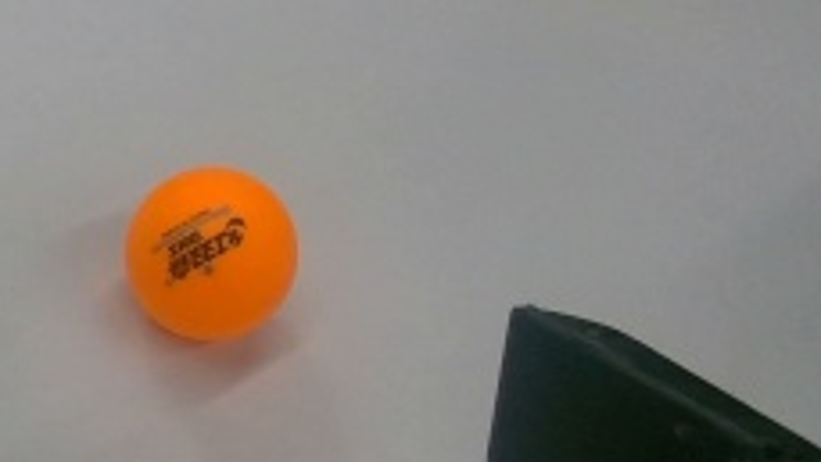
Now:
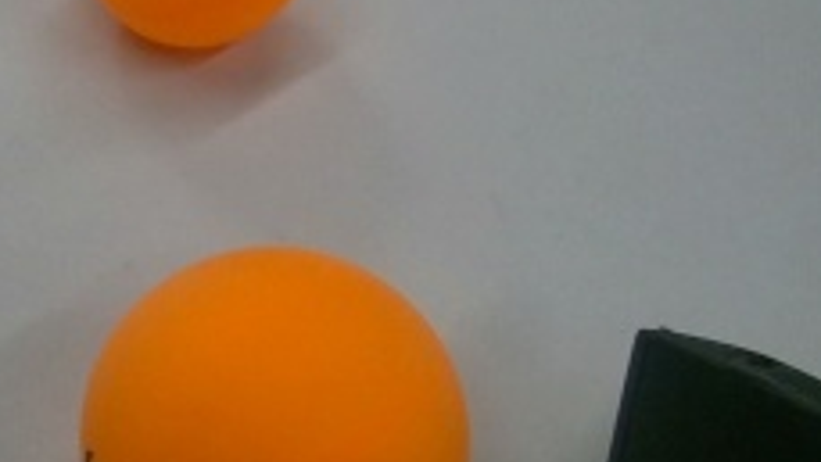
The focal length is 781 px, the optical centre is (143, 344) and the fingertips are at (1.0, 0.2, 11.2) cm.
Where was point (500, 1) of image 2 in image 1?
[416, 311]
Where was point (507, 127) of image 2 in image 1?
[415, 409]
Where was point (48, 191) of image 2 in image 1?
[96, 439]
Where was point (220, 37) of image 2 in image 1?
[223, 333]
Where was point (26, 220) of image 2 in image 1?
[81, 459]
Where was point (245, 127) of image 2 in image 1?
[235, 397]
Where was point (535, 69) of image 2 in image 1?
[438, 366]
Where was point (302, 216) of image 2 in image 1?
out of view
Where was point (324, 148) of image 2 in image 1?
[289, 418]
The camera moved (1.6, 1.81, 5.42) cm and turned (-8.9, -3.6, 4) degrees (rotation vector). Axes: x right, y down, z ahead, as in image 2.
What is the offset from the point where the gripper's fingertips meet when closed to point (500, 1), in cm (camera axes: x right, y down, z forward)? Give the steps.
Same point in image 1: (416, 311)
Lens distortion: small
With the camera's turn undone = (416, 311) rotated by (8.9, 3.6, -4) degrees = (471, 164)
Parallax in y = 164 − 1 = 163 px
Pixels from centre = 164 − 344 = -180 px
Depth = (focal length × move down − pixels from centre × move ahead) ÷ parallax = (781 × 1.81 − (-180) × 5.42) ÷ 163 = (1413.61 − (-975.6)) ÷ 163 = 2389.21 ÷ 163 = 14.7 cm
Right of the camera = (x − centre x) × depth ÷ focal length = (500 − 143) × 14.7 ÷ 781 = 6.7 cm
Down from the camera = (y − centre y) × depth ÷ focal length = (1 − 344) × 14.7 ÷ 781 = -6.5 cm
Offset = (right, down, depth) − fingertips = (6.7, -6.5, 14.7) − (1.0, 0.2, 11.2) = (5.7, -6.7, 3.5) cm
Would the fingertips close on that exact spot? no
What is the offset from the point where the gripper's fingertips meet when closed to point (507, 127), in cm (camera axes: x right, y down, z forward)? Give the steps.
Same point in image 1: (415, 409)
Lens distortion: small
With the camera's turn undone = (415, 409) rotated by (8.9, 3.6, -4) degrees = (471, 266)
Parallax in y = 266 − 127 = 139 px
Pixels from centre = 266 − 344 = -78 px
Depth = (focal length × move down − pixels from centre × move ahead) ÷ parallax = (781 × 1.81 − (-78) × 5.42) ÷ 139 = (1413.61 − (-422.76)) ÷ 139 = 1836.37 ÷ 139 = 13.2 cm
Right of the camera = (x − centre x) × depth ÷ focal length = (507 − 143) × 13.2 ÷ 781 = 6.2 cm
Down from the camera = (y − centre y) × depth ÷ focal length = (127 − 344) × 13.2 ÷ 781 = -3.7 cm
Offset = (right, down, depth) − fingertips = (6.2, -3.7, 13.2) − (1.0, 0.2, 11.2) = (5.2, -3.9, 2.0) cm
Would the fingertips close on that exact spot? no
